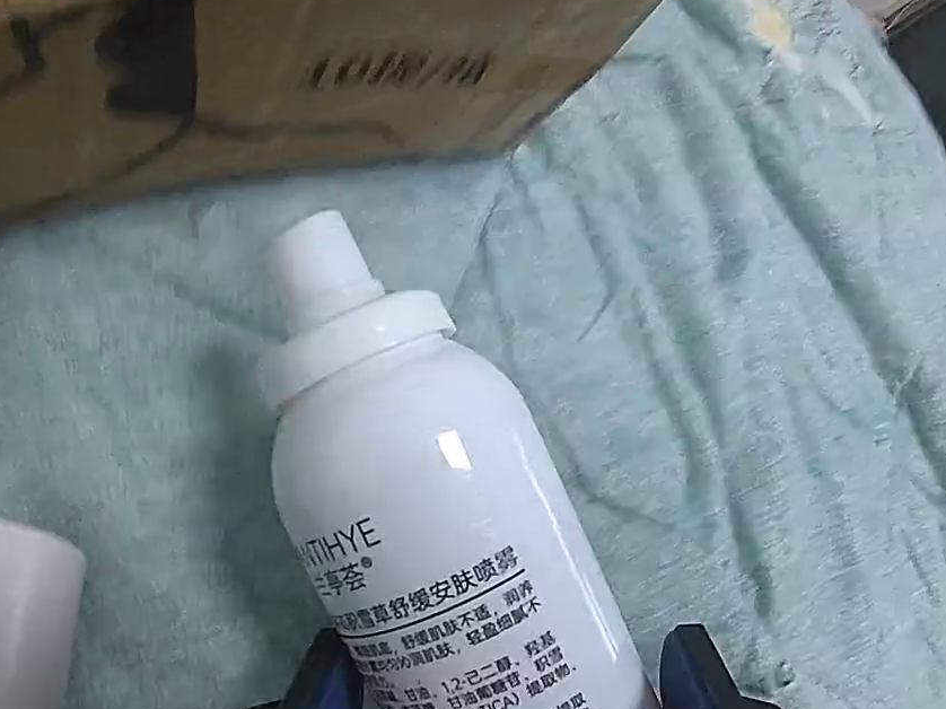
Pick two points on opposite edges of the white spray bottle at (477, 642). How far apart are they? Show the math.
Physical size ≈ 4.2 cm
Edge pixels: (368, 694), (607, 582)
Size in pixels = sqrt((607 - 368)^2 + (694 - 582)^2) = 264 px
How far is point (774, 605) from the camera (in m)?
0.18
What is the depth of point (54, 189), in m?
0.11
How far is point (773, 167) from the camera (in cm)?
23.6
